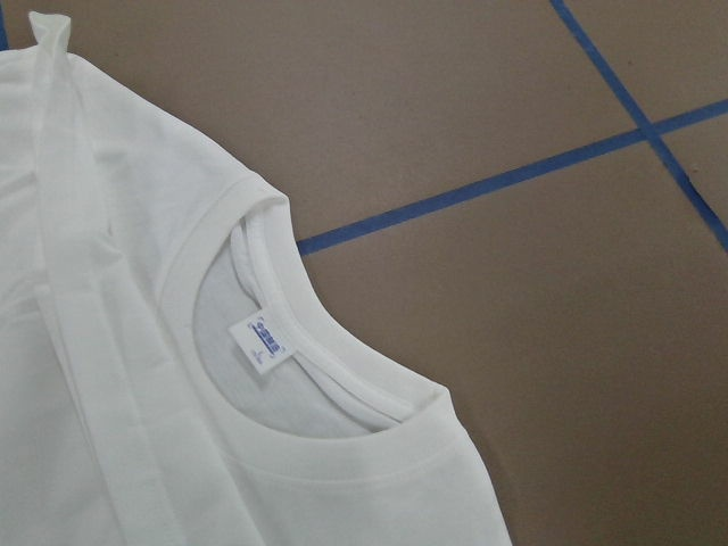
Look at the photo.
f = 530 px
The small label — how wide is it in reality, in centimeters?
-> 2.3 centimetres
